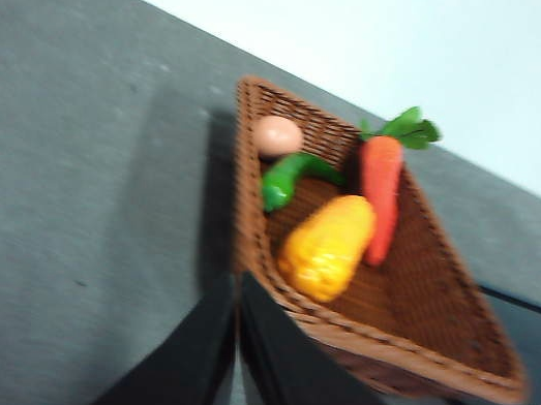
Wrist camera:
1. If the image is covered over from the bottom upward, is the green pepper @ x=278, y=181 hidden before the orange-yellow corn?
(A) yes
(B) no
(B)
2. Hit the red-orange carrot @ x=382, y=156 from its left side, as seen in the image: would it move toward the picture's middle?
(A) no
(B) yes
(A)
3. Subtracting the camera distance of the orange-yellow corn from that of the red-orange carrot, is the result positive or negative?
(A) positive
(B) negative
(A)
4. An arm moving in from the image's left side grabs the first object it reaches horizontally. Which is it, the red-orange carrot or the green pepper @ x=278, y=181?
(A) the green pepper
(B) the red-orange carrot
(A)
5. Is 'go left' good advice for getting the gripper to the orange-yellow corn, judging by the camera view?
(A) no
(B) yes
(A)
